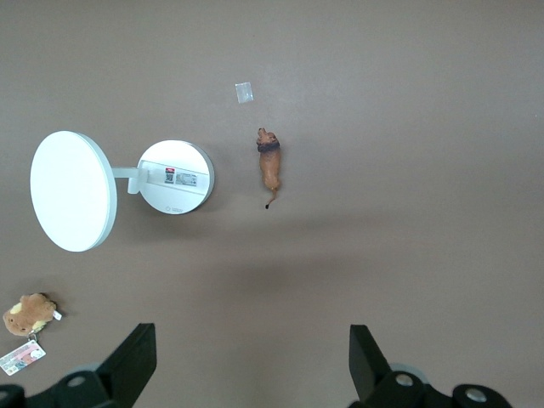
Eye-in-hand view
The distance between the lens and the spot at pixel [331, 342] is 23.6 in.
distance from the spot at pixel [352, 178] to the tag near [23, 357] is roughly 26.8 in
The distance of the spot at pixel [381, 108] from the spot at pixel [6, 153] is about 24.7 in.
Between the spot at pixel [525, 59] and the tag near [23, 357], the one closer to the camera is the spot at pixel [525, 59].
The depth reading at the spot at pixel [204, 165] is 20.3 in.
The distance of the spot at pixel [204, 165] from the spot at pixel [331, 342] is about 15.3 in.
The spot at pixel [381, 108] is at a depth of 20.8 in.
